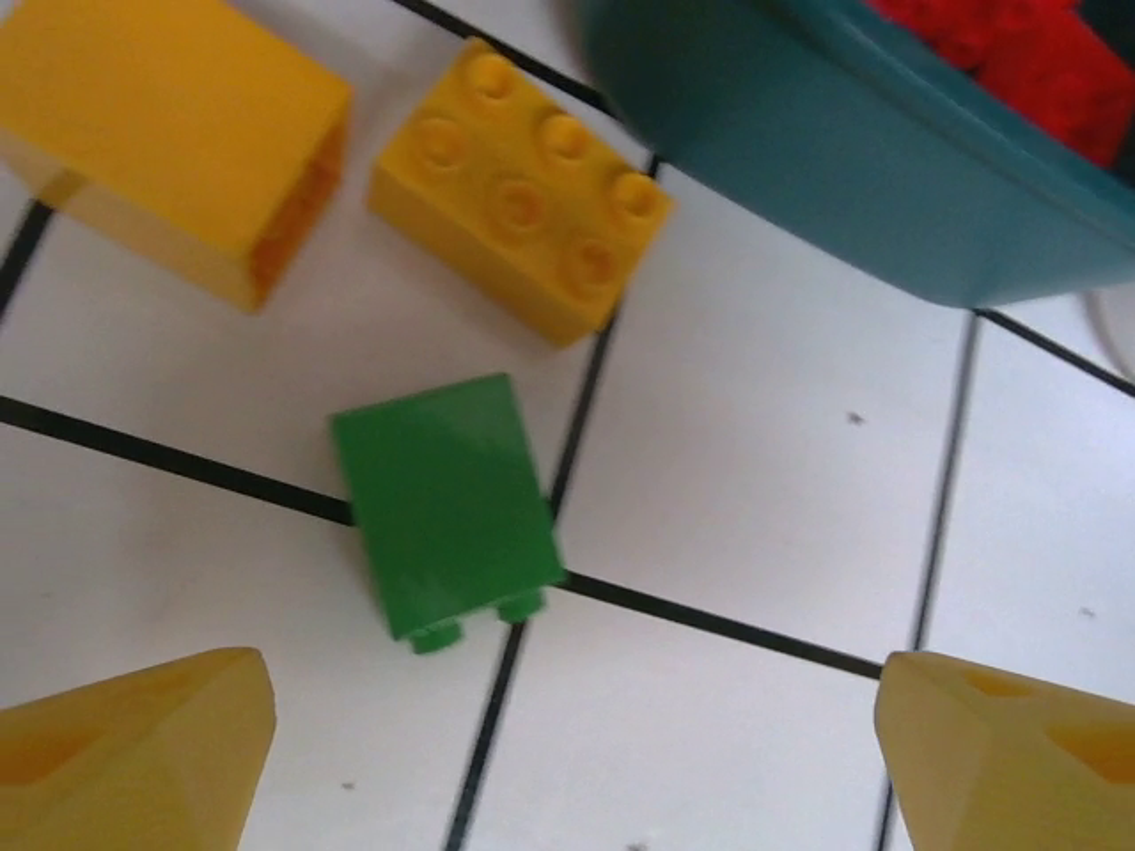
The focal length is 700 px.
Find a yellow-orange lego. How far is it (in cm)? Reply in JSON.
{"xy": [493, 178], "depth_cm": 12.1}
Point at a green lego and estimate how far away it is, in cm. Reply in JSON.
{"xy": [447, 504], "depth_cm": 11.7}
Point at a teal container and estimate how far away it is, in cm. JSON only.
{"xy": [802, 107], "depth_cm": 11.5}
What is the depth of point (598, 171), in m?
0.128
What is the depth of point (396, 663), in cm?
12.7
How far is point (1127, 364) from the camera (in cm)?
19.8
